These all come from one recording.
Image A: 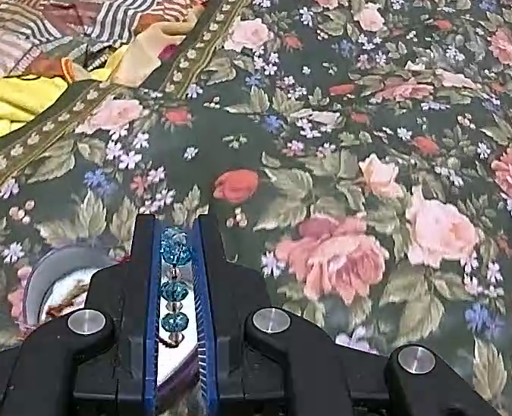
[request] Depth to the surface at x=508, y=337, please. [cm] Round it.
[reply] I'd say 23 cm.
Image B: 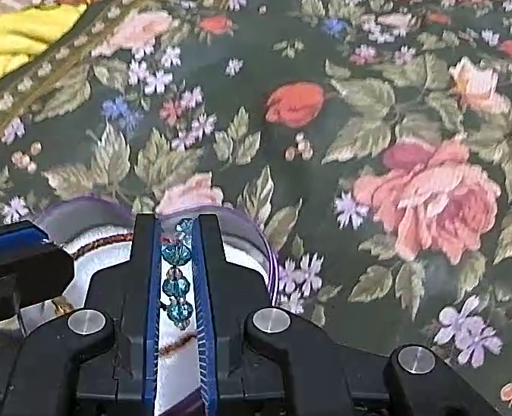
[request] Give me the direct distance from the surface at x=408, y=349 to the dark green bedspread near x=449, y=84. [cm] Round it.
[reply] About 17 cm, straight-line.
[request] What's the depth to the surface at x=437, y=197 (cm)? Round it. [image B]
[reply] Maybe 18 cm.
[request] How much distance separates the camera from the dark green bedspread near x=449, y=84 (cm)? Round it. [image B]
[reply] Around 21 cm.
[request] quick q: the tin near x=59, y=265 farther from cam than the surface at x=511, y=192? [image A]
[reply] No.
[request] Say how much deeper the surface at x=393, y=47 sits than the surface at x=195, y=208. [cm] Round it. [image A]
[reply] Just about 24 cm.
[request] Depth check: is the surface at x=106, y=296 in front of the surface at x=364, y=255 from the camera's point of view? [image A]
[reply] Yes.
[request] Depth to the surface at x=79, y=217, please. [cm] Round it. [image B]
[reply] Around 18 cm.
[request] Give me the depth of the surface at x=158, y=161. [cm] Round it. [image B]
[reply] About 23 cm.
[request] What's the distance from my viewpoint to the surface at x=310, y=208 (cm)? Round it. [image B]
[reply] Roughly 19 cm.
